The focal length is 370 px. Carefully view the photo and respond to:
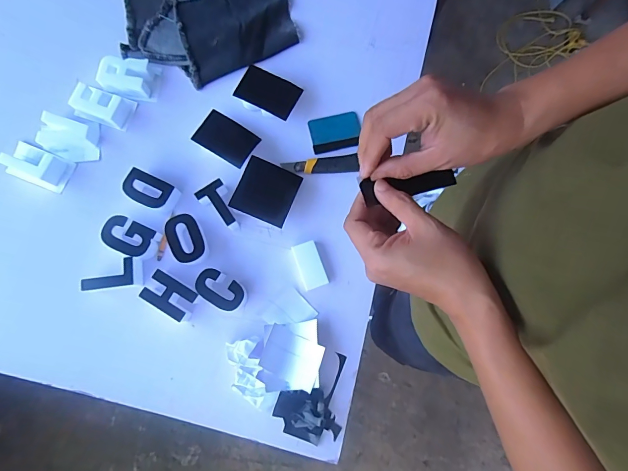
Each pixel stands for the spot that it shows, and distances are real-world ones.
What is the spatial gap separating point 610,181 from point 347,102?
1.786 ft

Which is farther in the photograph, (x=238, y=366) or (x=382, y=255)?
(x=238, y=366)

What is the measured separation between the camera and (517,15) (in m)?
1.641

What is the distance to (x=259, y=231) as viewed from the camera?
679mm

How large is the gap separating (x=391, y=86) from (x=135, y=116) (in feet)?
1.655

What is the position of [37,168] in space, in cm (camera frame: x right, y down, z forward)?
(-48.0, -11.7, 64.4)

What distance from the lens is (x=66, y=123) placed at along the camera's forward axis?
661 millimetres

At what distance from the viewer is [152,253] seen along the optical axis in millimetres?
651

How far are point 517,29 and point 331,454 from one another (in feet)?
6.058

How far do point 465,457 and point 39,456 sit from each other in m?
1.461

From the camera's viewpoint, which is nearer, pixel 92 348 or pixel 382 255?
pixel 382 255

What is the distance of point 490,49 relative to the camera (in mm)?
1606

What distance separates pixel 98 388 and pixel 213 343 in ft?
0.636

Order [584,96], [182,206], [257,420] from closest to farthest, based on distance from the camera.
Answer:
[584,96], [257,420], [182,206]

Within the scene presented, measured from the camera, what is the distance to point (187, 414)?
1.986 ft

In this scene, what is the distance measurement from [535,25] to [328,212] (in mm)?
1594

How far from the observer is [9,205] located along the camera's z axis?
680mm

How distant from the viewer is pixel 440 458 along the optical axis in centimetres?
127.3

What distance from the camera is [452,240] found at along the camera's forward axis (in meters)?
0.314

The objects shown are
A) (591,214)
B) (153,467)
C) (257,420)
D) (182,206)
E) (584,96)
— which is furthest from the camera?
(153,467)

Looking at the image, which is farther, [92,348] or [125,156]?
[125,156]

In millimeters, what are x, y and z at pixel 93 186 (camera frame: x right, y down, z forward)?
(-404, -90, 678)

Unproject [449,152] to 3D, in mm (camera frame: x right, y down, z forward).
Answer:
(116, -71, 317)
